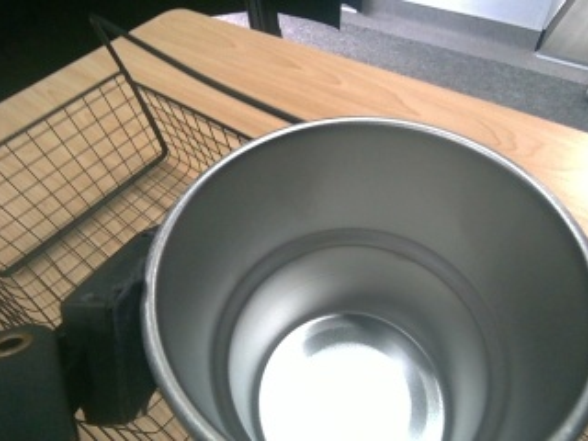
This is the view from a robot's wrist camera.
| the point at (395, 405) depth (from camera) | 10.1 cm |
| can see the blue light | 0 |
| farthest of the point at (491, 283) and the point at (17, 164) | the point at (17, 164) |
